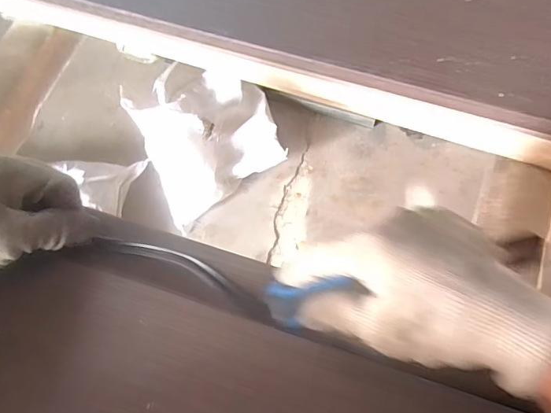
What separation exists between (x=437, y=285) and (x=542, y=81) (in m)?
0.240

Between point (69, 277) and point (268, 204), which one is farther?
point (268, 204)

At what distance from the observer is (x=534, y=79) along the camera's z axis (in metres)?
0.357

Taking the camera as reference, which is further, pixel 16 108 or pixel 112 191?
pixel 112 191

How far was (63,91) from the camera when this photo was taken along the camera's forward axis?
1.436 metres

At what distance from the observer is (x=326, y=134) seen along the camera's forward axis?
4.947 feet

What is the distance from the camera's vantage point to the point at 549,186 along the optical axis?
1.323 ft

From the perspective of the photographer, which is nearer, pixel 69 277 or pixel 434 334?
pixel 434 334

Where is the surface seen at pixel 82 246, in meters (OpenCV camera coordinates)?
(-0.130, 0.027, 0.292)

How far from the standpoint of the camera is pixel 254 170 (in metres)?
1.368

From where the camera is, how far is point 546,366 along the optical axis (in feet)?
0.631

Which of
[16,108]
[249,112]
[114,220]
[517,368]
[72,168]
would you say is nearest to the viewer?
[517,368]

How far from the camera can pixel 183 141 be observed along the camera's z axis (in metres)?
1.310

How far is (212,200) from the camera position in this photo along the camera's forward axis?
1.327 metres

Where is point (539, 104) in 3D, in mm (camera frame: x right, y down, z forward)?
(204, -79, 348)

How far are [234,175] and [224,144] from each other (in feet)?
0.328

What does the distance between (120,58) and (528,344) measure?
61.92 inches

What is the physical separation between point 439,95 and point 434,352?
224 millimetres

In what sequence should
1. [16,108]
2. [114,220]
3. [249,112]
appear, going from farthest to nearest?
[249,112], [16,108], [114,220]

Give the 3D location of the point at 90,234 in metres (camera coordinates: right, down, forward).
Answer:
(-0.127, 0.020, 0.299)

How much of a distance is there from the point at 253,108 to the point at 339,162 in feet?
1.081

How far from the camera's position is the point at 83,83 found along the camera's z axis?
147.0 cm

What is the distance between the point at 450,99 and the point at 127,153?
1.321 meters
